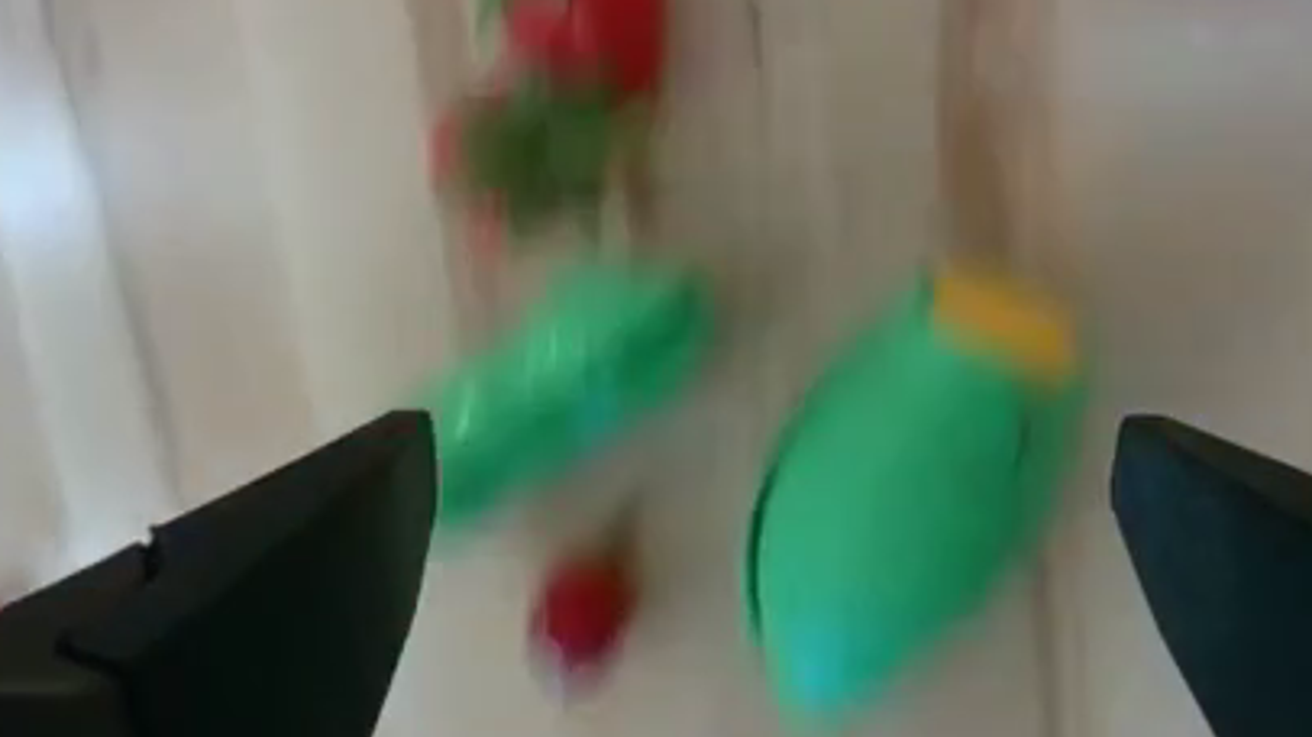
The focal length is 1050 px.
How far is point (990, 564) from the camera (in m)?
0.170
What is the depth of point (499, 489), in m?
0.211
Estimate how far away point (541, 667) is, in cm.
24.4
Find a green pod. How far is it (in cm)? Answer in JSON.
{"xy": [929, 437], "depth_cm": 16.5}
